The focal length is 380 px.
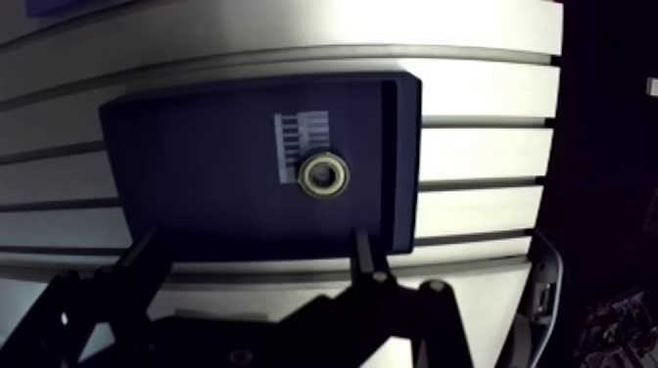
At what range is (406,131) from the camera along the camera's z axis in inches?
8.92

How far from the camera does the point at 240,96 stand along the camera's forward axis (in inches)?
9.37

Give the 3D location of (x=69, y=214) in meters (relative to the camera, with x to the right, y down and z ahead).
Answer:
(-0.232, 0.019, 0.282)

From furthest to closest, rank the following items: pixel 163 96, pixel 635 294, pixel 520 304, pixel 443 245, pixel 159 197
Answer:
pixel 635 294 > pixel 520 304 > pixel 443 245 > pixel 159 197 > pixel 163 96

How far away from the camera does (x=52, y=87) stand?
0.759ft

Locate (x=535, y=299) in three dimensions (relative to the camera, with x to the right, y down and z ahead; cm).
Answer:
(20.4, 10.3, 31.3)

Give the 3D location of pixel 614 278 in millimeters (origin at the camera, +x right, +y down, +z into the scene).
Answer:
(1592, 464, 1574)

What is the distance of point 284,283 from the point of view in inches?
12.03

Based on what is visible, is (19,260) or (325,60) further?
(19,260)

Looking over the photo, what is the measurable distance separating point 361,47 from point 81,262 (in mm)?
317

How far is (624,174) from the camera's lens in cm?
130.1

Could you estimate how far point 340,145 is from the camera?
0.25m

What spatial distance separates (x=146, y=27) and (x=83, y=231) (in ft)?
0.63

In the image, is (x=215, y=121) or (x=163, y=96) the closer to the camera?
(x=163, y=96)

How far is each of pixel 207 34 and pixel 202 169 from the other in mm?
96

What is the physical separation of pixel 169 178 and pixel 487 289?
28.2 cm

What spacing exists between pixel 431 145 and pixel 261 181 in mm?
124

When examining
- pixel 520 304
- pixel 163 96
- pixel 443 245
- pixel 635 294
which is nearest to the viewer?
pixel 163 96

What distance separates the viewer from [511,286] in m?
0.31

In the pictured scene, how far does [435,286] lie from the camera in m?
0.12

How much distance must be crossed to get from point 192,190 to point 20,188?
0.19 metres

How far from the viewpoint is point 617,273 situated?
1560 millimetres
